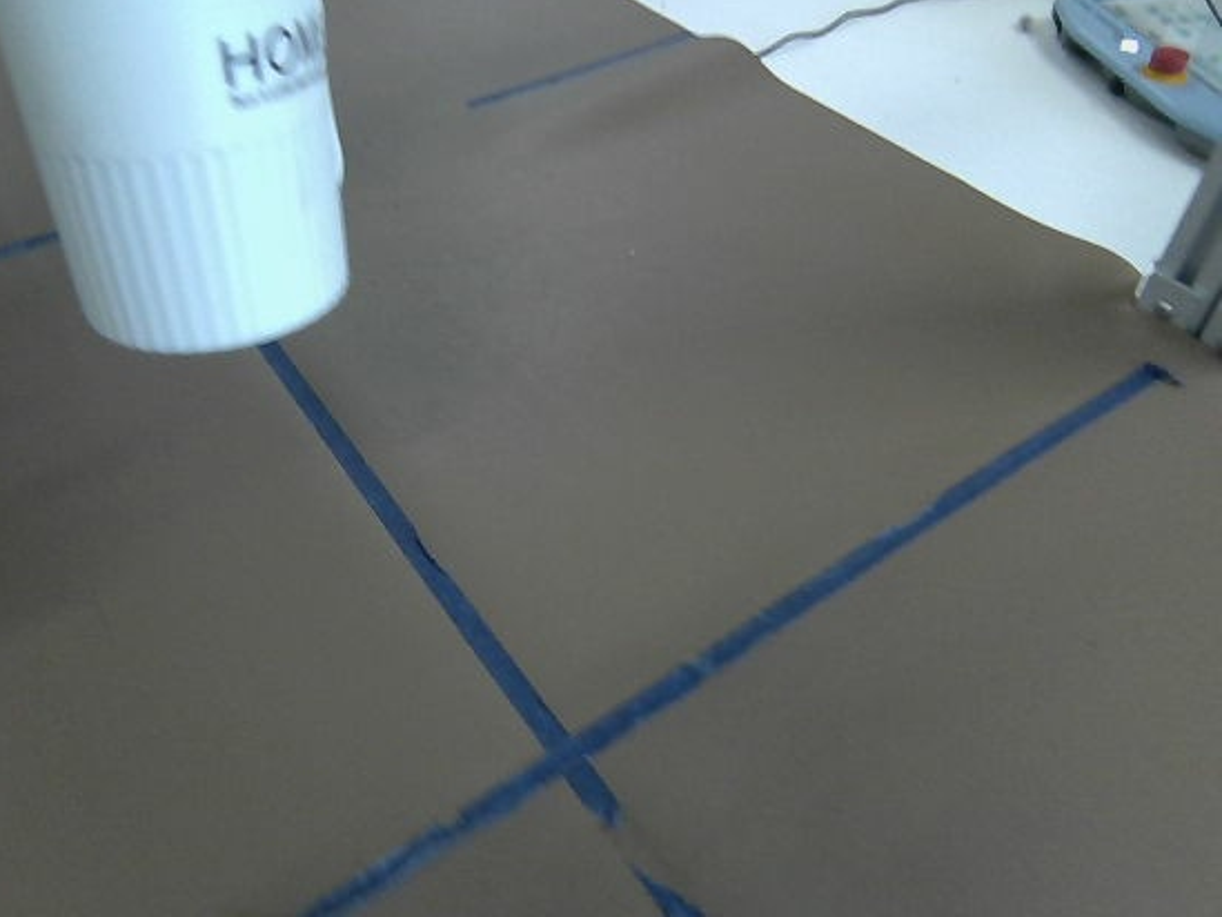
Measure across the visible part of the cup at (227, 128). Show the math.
Real span: about 8.9 cm
Endpoints: (36, 162), (332, 111)
Span in pixels = sqrt((332 - 36)^2 + (162 - 111)^2) = 300 px
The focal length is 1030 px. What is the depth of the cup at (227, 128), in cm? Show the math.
Distance = focal length * real span / span in pixels = 1030 * 8.9 / 300 = 30.6 cm
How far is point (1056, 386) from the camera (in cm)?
47.9
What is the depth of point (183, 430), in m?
0.460
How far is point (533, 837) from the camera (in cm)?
32.5
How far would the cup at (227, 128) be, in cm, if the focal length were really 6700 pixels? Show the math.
Distance = focal length * real span / span in pixels = 6700 * 8.9 / 300 = 198.8 cm
